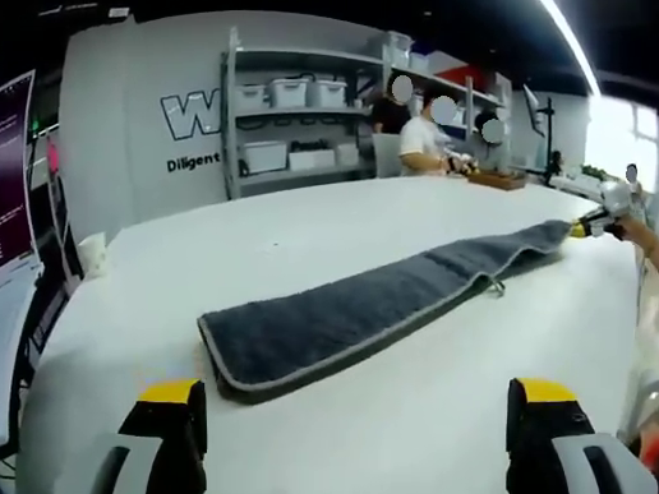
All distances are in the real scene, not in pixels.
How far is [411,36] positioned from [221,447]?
4.300 m

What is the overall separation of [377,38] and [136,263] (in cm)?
315.0

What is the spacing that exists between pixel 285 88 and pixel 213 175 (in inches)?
42.69

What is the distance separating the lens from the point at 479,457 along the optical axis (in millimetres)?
129

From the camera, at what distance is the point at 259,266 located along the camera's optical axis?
460 millimetres

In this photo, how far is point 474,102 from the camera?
127.65 inches

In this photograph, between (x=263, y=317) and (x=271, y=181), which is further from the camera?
(x=271, y=181)

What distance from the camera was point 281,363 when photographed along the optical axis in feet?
0.743

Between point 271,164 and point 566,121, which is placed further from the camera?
point 566,121

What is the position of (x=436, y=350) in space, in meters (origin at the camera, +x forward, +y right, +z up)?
(0.248, 0.108, -0.106)

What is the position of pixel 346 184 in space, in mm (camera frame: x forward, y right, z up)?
(1211, 75, 285)

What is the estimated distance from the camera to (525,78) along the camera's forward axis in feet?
11.247

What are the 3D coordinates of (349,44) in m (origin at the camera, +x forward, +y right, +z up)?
(2.557, 0.165, 2.425)

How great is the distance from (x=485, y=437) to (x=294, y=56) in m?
2.679

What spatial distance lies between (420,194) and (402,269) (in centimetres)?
67.4

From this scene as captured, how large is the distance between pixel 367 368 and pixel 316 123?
296.0cm

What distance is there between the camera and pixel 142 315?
0.325m

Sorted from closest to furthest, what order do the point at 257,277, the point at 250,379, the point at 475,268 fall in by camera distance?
the point at 250,379 → the point at 475,268 → the point at 257,277

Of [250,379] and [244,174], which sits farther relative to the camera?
[244,174]

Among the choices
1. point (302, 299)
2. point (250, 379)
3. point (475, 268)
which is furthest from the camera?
point (475, 268)

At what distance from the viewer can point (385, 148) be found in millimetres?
1848

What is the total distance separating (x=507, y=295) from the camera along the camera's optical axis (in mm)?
322

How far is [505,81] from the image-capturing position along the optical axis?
3.599 metres
